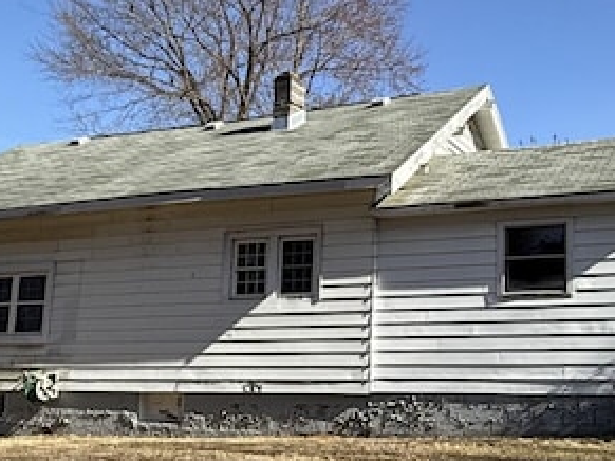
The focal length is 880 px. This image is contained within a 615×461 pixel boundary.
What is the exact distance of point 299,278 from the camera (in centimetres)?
1256

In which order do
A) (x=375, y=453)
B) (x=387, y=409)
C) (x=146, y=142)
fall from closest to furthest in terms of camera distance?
1. (x=375, y=453)
2. (x=387, y=409)
3. (x=146, y=142)

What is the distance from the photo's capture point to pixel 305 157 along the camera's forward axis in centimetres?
1353

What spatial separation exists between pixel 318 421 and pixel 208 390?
1.77m

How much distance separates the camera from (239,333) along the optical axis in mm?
12719

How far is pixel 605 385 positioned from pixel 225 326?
545 centimetres

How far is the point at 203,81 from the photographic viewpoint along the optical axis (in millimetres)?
28492

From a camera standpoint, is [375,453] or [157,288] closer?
[375,453]

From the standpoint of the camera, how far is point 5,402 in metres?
14.8

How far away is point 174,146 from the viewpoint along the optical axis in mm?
17002

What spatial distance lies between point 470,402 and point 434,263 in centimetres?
192

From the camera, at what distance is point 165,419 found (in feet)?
43.4

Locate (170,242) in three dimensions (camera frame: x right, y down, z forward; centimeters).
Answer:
(-202, 19, 1359)

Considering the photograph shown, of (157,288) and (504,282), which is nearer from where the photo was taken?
(504,282)

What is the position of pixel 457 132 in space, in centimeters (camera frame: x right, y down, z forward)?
(259, -170, 1501)

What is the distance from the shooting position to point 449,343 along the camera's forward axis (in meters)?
11.4

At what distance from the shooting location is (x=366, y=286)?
1197 cm

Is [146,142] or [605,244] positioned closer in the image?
[605,244]

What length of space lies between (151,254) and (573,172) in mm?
6421

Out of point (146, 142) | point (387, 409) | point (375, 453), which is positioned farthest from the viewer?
point (146, 142)

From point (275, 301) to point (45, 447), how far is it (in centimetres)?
352

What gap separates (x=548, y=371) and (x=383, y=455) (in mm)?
2572

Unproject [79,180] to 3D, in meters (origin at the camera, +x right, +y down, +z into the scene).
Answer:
(-3.81, -0.83, 15.62)
